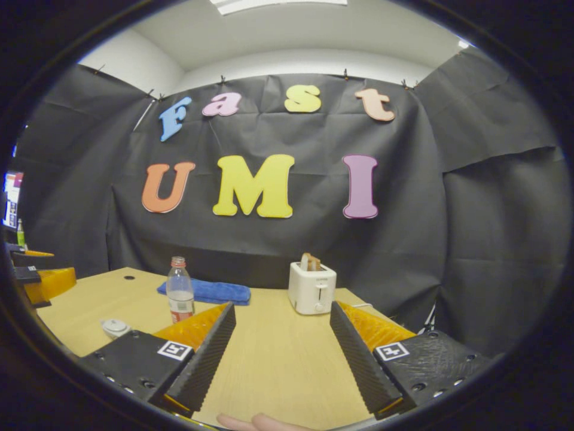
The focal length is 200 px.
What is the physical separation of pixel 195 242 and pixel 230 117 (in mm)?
724

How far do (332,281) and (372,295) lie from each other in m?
0.315

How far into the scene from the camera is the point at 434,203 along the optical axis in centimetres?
59.7

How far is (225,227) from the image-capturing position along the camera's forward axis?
771 mm

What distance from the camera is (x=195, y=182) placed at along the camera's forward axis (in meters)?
0.815

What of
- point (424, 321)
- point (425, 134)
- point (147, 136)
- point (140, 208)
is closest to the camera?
point (424, 321)

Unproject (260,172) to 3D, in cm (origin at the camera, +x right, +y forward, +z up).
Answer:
(-10.9, 78.4, 20.7)

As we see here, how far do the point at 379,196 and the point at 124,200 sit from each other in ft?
4.181

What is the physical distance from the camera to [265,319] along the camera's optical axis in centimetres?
48.2

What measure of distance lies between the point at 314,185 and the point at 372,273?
0.465 metres

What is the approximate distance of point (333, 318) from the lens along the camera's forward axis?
130mm

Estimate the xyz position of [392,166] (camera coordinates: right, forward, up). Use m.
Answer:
(0.429, 0.678, 0.231)

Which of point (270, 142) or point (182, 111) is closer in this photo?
point (270, 142)

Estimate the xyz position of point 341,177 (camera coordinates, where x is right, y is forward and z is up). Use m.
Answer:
(0.215, 0.722, 0.170)

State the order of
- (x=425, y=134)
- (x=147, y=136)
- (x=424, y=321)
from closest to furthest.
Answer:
1. (x=424, y=321)
2. (x=425, y=134)
3. (x=147, y=136)

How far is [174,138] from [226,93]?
442 millimetres

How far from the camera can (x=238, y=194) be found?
78.4 cm

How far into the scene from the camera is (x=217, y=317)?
0.110 metres

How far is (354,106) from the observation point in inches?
30.75

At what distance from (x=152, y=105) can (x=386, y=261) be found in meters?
1.892

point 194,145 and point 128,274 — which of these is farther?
point 194,145

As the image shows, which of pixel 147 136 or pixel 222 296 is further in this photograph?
pixel 147 136

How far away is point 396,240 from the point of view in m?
0.655
